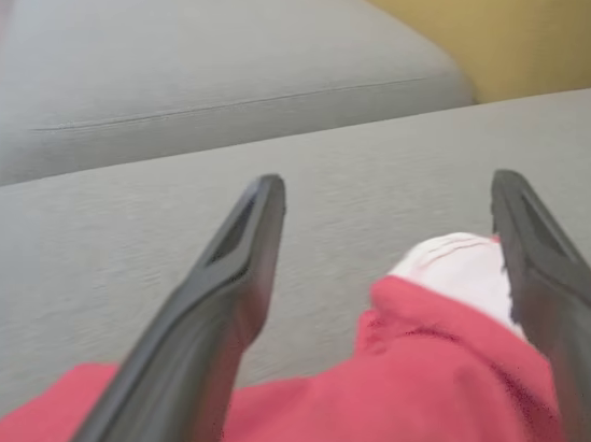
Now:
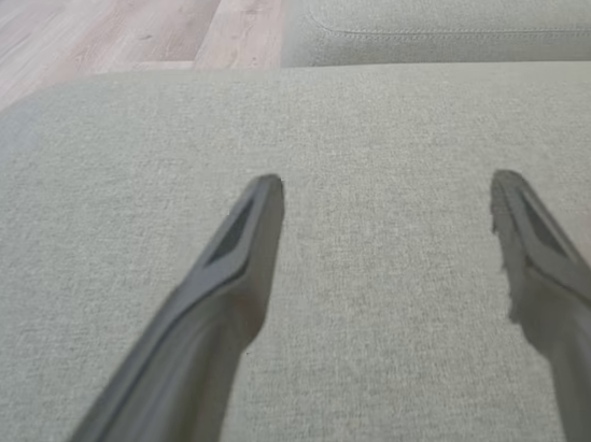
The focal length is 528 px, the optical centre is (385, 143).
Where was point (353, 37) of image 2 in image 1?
[52, 134]
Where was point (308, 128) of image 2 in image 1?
out of view
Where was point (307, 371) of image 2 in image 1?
out of view
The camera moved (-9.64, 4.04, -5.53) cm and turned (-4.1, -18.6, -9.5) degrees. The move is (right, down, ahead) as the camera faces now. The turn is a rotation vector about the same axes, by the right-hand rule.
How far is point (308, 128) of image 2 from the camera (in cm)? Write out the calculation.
Match in image 1: out of view, so can't triangulate
Depth ≈ 35.3 cm
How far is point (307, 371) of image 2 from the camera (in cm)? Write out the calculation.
Match in image 1: out of view, so can't triangulate
Depth ≈ 20.9 cm
